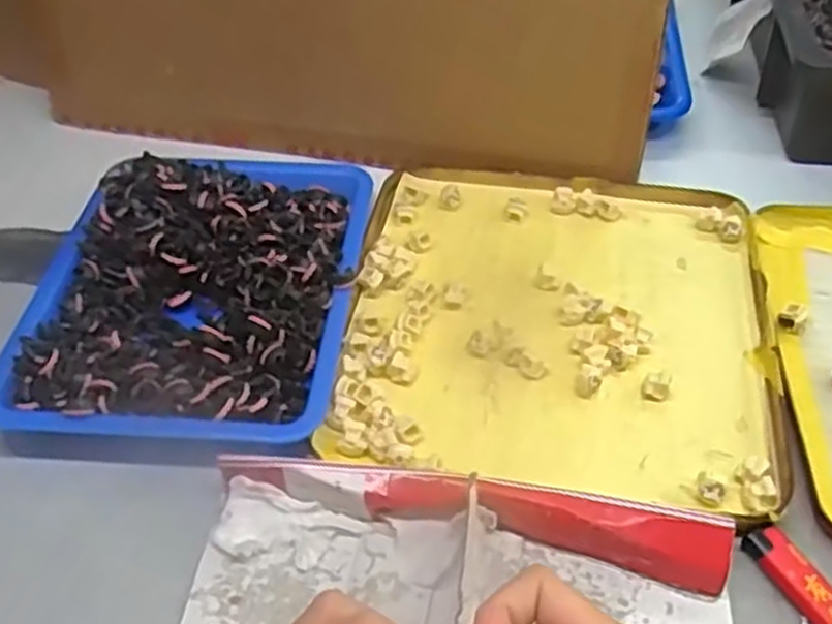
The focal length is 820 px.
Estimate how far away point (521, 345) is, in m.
0.48
